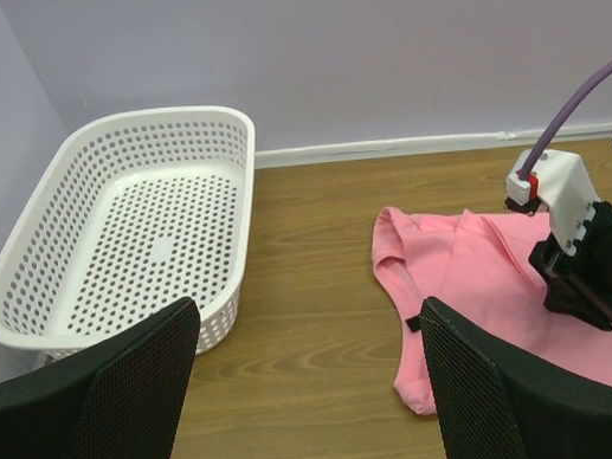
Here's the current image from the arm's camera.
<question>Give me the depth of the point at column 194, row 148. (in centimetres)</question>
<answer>64.4</answer>
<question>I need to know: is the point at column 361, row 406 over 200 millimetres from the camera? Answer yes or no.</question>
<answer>yes</answer>
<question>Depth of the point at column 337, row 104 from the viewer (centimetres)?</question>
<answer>66.1</answer>
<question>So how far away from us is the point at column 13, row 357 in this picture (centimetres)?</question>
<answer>49.7</answer>
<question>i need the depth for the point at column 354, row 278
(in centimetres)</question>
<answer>51.2</answer>
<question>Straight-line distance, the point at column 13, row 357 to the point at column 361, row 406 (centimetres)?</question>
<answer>37.3</answer>
